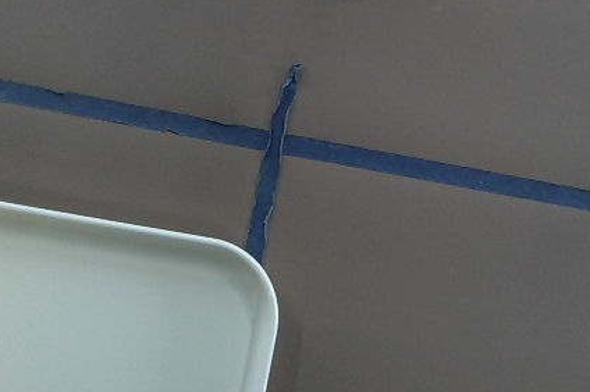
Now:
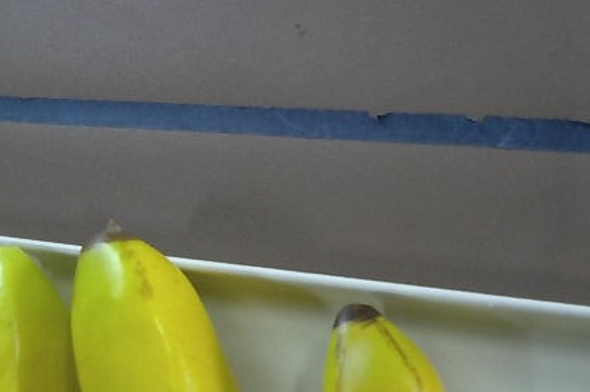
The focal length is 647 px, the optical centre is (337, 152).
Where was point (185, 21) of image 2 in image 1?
out of view
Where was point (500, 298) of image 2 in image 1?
out of view
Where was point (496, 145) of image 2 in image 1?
out of view
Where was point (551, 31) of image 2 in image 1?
[44, 27]
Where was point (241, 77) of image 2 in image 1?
out of view
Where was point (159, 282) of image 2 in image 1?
out of view
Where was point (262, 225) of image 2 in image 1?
out of view
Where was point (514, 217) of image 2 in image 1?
out of view
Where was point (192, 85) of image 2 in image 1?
out of view
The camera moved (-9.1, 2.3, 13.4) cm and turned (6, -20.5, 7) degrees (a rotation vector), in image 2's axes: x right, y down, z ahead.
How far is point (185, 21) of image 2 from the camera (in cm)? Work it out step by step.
Match in image 1: out of view, so can't triangulate
Depth ≈ 23.5 cm
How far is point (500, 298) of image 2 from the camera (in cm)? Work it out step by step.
Match in image 1: out of view, so can't triangulate
Depth ≈ 17.8 cm
